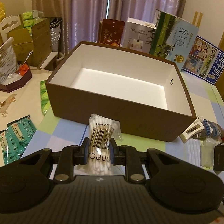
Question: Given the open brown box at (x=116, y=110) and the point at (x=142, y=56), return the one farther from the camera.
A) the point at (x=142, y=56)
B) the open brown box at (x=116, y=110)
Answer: A

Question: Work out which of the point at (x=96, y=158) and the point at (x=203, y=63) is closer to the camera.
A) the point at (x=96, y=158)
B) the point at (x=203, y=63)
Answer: A

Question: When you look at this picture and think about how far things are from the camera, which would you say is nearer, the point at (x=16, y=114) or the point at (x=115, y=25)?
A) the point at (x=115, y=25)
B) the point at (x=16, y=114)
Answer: A

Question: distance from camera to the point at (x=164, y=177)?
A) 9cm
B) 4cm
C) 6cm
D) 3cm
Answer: C

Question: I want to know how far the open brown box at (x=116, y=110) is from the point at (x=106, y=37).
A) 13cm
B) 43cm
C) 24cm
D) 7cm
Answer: B

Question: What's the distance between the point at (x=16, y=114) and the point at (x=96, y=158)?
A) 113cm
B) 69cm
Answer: B

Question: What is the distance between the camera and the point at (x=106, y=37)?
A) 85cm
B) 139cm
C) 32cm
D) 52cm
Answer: D

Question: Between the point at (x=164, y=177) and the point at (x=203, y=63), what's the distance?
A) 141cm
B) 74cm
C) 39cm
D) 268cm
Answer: B

